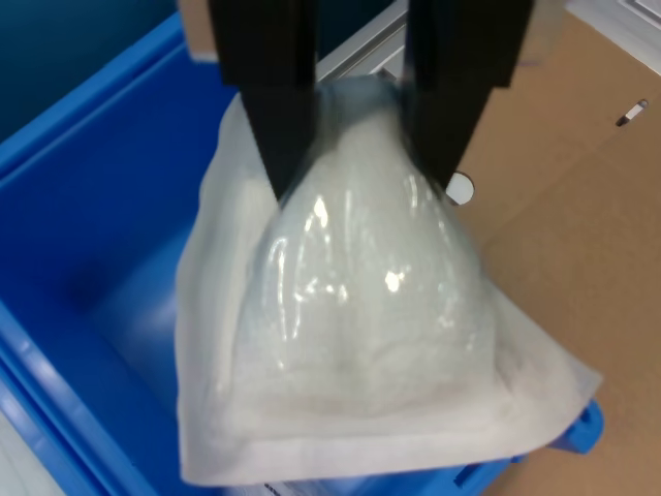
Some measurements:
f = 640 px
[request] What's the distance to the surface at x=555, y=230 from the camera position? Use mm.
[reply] 385 millimetres
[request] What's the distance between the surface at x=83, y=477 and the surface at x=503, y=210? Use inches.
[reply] 10.9 inches
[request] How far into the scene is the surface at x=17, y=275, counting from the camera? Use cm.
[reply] 28.5 centimetres
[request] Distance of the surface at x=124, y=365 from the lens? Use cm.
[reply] 34.0 centimetres
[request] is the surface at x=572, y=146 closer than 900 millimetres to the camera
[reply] yes
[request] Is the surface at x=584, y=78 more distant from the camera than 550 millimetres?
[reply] no
